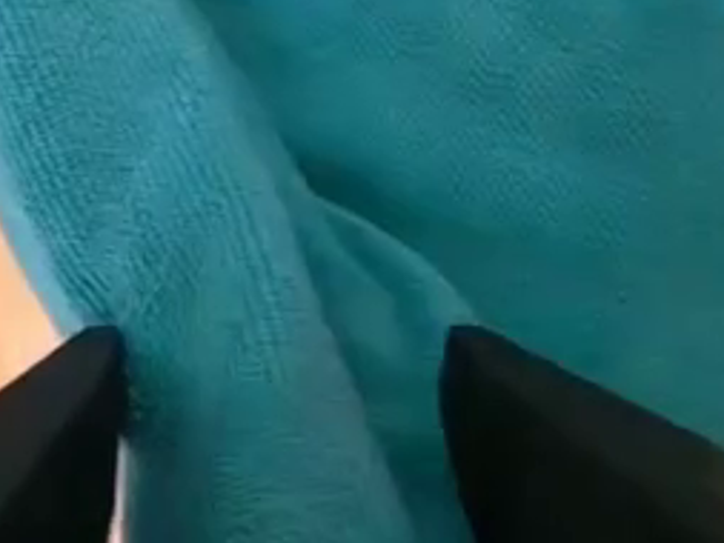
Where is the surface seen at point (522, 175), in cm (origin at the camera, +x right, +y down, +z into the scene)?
(2.1, -1.3, 13.2)

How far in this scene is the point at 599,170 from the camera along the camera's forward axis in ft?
0.422

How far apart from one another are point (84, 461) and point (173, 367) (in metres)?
0.029

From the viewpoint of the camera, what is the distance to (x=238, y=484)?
0.106 metres

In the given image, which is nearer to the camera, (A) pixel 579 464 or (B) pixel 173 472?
(A) pixel 579 464

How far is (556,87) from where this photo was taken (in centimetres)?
12.8

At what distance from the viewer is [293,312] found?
111mm

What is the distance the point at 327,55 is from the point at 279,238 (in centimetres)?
3.8

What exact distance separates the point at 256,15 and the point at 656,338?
7.3 cm

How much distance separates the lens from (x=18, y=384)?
83 mm

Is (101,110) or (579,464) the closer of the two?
(579,464)

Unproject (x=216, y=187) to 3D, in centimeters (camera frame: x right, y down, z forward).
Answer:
(-1.8, -1.0, 11.3)

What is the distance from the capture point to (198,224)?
11.2cm

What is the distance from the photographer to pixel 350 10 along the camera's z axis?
5.38 inches

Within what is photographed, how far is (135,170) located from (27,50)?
0.88 inches

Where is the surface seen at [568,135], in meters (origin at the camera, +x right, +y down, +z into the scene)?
(0.027, -0.018, 0.129)

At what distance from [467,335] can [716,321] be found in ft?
0.126

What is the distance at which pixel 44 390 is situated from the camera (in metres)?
0.082

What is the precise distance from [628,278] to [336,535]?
0.053 metres

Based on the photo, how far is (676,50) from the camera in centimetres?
12.1
